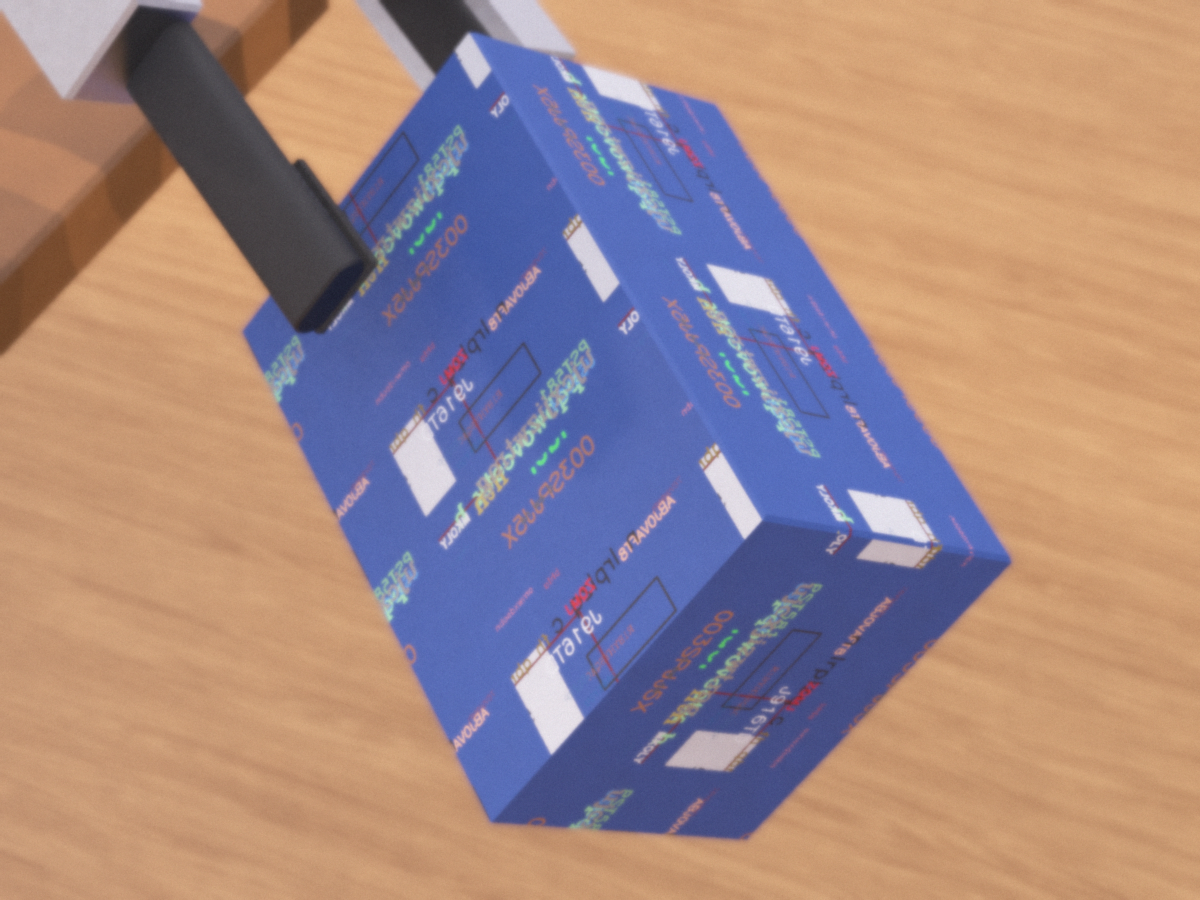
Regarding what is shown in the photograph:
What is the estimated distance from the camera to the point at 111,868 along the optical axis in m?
1.650

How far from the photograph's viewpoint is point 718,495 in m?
0.547

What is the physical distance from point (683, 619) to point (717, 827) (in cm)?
7.3

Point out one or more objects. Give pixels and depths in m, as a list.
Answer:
- box (619, 455): 0.564 m

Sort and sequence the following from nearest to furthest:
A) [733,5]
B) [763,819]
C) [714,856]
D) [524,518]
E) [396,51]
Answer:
[524,518]
[763,819]
[396,51]
[714,856]
[733,5]

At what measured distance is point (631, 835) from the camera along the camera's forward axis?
5.487ft

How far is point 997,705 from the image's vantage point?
1.745m

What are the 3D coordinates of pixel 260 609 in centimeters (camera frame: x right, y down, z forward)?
(-18.1, 8.5, 179.1)

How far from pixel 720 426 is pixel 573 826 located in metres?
0.082

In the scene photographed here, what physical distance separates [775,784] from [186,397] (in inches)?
52.91

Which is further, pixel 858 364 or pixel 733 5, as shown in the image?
pixel 733 5

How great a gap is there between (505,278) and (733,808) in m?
0.105

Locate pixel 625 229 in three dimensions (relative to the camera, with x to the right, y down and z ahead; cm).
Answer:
(0.4, -3.8, 58.4)

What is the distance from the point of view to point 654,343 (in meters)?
0.562

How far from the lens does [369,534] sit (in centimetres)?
60.7

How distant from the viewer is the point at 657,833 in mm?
603

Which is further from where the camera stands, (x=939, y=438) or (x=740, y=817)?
(x=939, y=438)

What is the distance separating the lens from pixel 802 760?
1.989 ft
